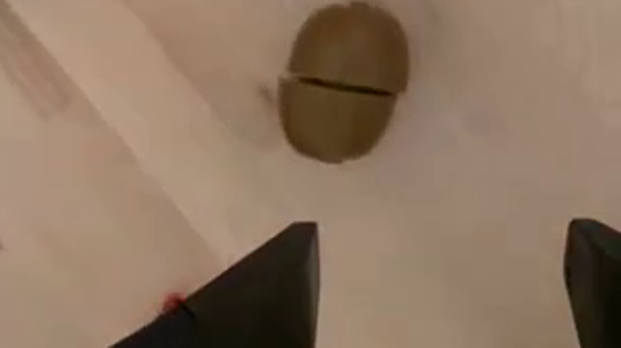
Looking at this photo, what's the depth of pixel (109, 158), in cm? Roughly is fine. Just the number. 33
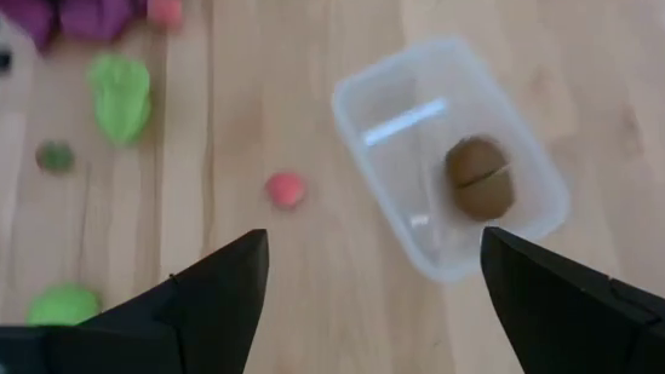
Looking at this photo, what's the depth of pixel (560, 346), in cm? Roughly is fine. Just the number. 7
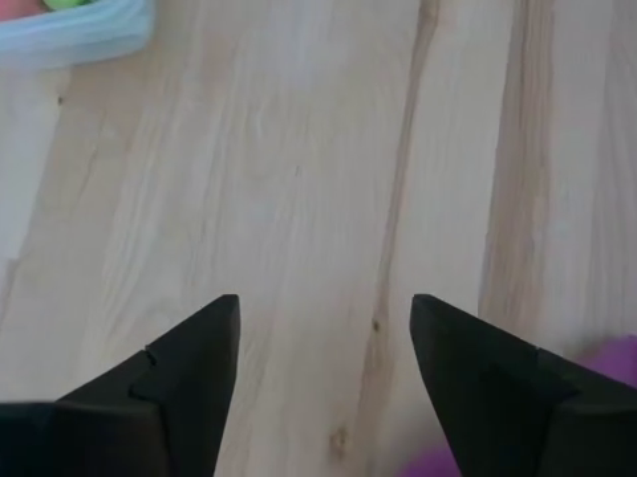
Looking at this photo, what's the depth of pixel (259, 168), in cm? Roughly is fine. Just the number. 22
